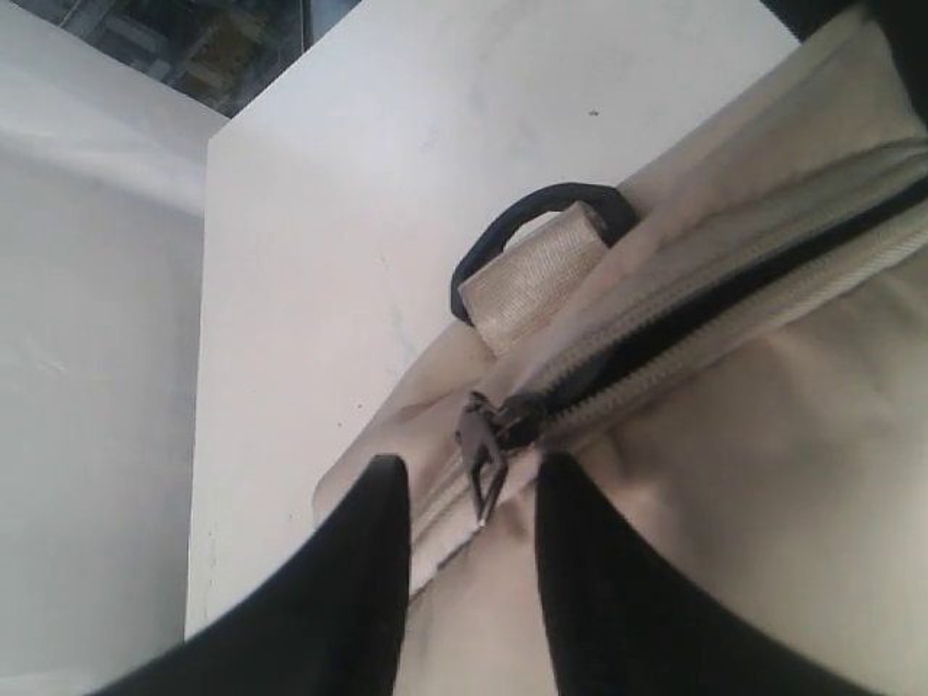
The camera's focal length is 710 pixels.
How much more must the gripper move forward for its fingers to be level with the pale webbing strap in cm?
5.0
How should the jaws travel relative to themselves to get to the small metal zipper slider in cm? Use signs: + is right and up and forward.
0.3, 1.0, 0.6
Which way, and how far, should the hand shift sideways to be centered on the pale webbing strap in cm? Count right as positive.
1.0
